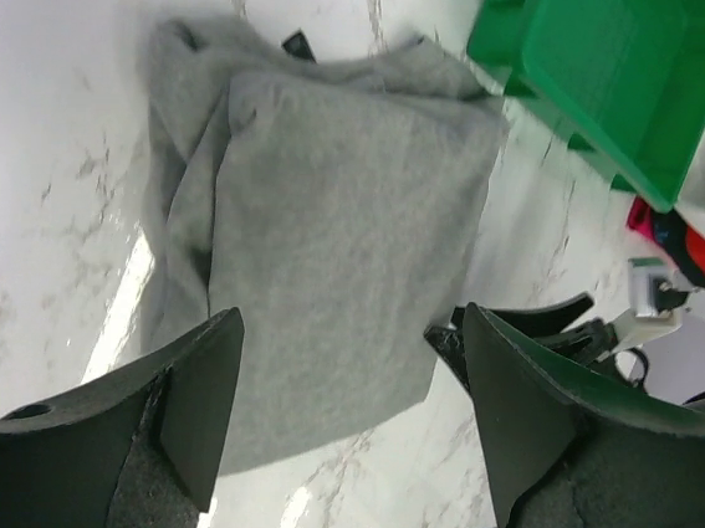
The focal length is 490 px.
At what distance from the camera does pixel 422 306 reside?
378mm

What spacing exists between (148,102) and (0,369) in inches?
5.93

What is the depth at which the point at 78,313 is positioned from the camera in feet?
0.829

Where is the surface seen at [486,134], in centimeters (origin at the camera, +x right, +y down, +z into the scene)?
(9.9, -9.6, 35.8)

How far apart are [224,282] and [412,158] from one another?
142 mm

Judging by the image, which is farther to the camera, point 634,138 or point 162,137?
point 634,138

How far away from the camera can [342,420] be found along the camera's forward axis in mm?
359

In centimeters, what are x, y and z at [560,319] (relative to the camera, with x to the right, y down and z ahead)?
(17.5, 4.7, 41.0)

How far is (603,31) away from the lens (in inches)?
18.63

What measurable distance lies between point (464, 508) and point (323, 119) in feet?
1.720

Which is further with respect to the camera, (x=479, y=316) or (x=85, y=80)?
(x=85, y=80)

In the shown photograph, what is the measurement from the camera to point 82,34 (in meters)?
0.217

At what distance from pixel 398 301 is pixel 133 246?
0.600ft

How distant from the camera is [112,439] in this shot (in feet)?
0.229

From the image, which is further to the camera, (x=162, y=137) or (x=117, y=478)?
(x=162, y=137)

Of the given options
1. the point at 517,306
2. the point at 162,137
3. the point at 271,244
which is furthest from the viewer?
the point at 517,306

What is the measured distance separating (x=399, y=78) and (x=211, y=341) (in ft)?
0.858

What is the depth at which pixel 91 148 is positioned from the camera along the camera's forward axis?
9.17 inches

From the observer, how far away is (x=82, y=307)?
0.253 m

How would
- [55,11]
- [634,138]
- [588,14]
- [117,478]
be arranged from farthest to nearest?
[634,138]
[588,14]
[55,11]
[117,478]

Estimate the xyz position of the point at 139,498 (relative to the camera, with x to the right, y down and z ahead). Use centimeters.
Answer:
(-3.4, 3.8, 7.9)

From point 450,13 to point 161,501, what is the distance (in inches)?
14.10

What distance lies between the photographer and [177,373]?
9.4 centimetres
